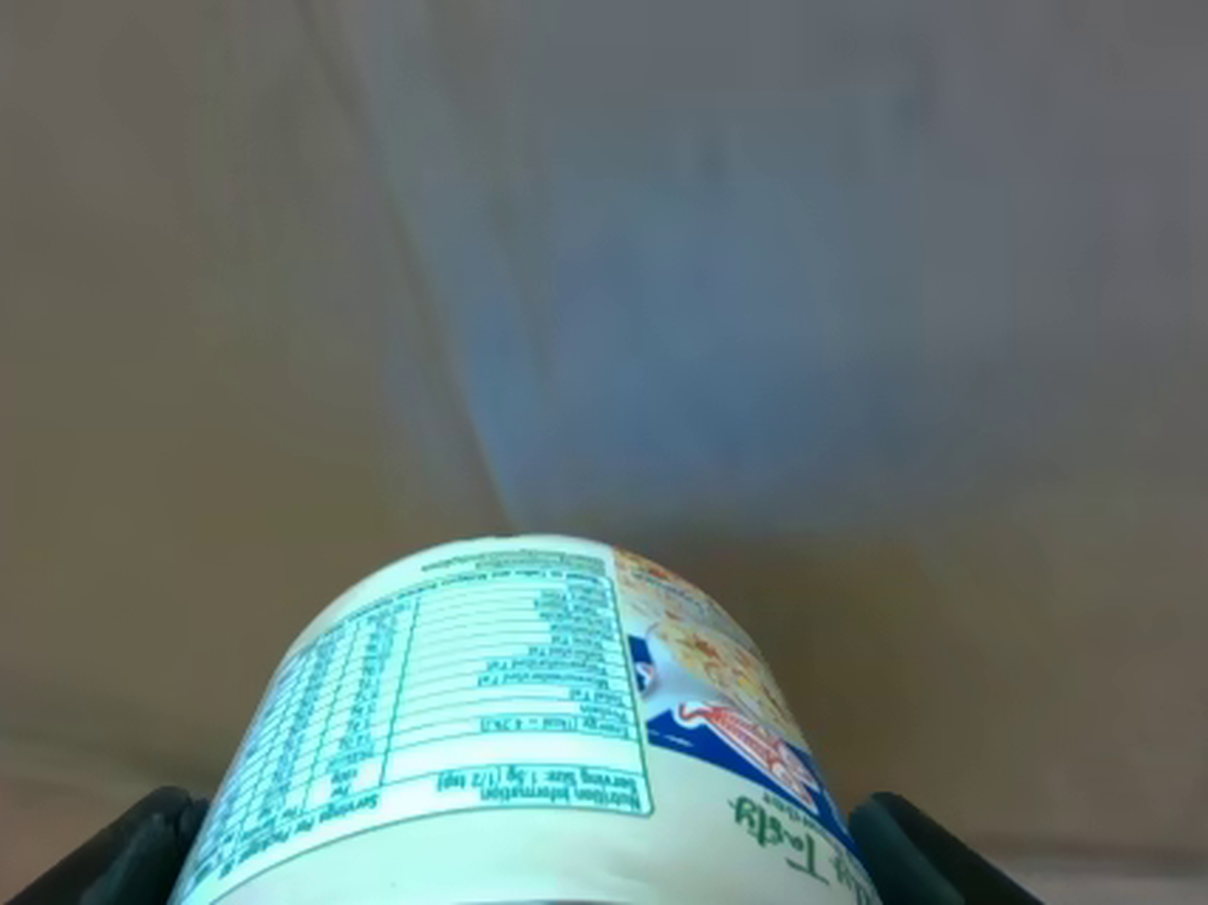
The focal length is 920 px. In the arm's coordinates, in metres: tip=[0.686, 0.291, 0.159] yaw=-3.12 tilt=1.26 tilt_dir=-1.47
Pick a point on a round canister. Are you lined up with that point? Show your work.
Round canister: pixel (533, 765)
Going straight down, the gripper lands at: (547, 841)
Offset right in the image ≈ 0.005 m
Offset up in the image ≈ -0.008 m (measured in the arm's xy plane; from this camera angle, the point appears above the landing spot)
Image right, in the arm's axes = (cos(yaw), sin(yaw)) = (cos(-3.12), sin(-3.12)) = (-1.000, -0.022)
Image up, in the arm's axes = (-sin(yaw), cos(yaw)) = (0.022, -1.000)
Move = offset right × image right + offset up × image up = 0.005 × (-1.000, -0.022) + (-0.008) × (0.022, -1.000) = (-0.005, 0.008) m
Goal = tip + move = (0.686, 0.291) + (-0.005, 0.008) = (0.681, 0.299) m
Distance to move = √((-0.005)² + 0.008²) = 0.009 m
Lined up (within 0.02 m)? 0.009 < 0.02, so yes
